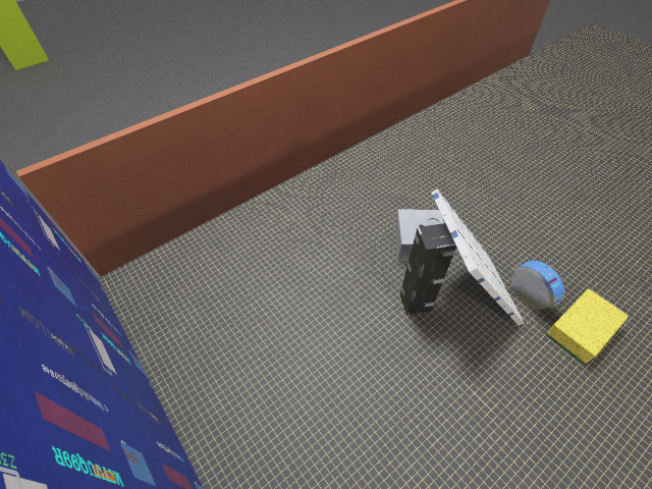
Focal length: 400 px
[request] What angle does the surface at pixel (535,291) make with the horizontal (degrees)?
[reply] 90
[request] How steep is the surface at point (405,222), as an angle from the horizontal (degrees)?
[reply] 0
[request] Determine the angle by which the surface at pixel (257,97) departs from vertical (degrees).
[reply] 0
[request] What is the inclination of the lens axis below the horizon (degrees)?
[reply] 52
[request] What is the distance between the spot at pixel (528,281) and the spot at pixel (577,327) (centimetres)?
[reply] 10
